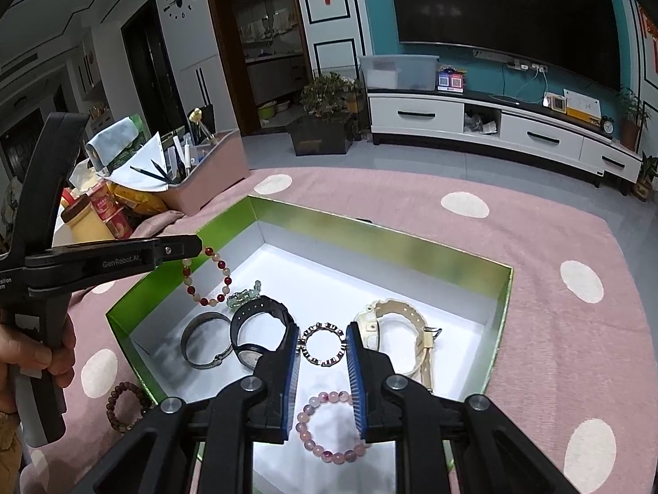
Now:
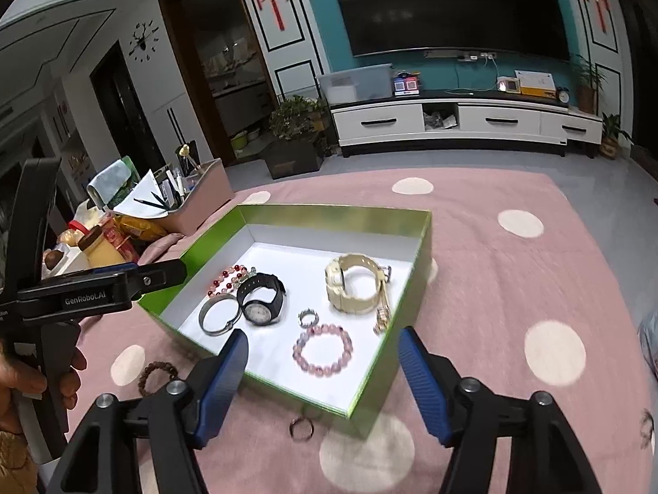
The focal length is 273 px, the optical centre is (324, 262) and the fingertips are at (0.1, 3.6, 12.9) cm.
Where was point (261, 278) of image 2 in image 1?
[266, 302]
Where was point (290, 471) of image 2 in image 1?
out of view
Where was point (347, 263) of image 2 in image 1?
[384, 309]
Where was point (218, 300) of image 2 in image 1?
[209, 318]
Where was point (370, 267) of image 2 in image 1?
[412, 319]
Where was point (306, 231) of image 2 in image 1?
[331, 246]
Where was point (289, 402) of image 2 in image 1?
out of view
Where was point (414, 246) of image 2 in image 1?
[482, 308]
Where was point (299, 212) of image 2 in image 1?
[325, 221]
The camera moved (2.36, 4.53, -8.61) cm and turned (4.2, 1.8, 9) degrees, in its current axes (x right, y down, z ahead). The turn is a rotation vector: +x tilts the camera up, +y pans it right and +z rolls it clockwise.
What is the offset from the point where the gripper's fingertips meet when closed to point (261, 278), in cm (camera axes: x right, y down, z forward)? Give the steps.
Match in image 1: (266, 302)
Lens distortion: small
Corrected for the turn = (266, 302) rotated by (-4.2, -1.8, -9) degrees = (265, 332)
Parallax in y = 332 − 278 = 54 px
Pixels from centre = 332 − 262 = 70 px
Depth = (focal length × move down − pixels from centre × move ahead) / parallax = (273 × 4.53 − 70 × (-8.61)) / 54 = (1236.69 − (-602.7)) / 54 = 1839.39 / 54 = 34.1 cm
Right of the camera ≈ -8.1 cm
Down from the camera ≈ 2.1 cm
From the fingertips = (right, down, depth) − fingertips = (-8.1, 2.1, 34.1) − (0.1, 3.6, 12.9) = (-8.2, -1.5, 21.2) cm
Is that point where the fingertips would close? no
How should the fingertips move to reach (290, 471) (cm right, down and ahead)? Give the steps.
Match in image 1: out of view, so can't triangulate
Depth ≈ 16.6 cm
Right of the camera ≈ -2.7 cm
Down from the camera ≈ 16.4 cm
From the fingertips = (right, down, depth) − fingertips = (-2.7, 16.4, 16.6) − (0.1, 3.6, 12.9) = (-2.8, 12.8, 3.7) cm
Is that point where the fingertips would close? no
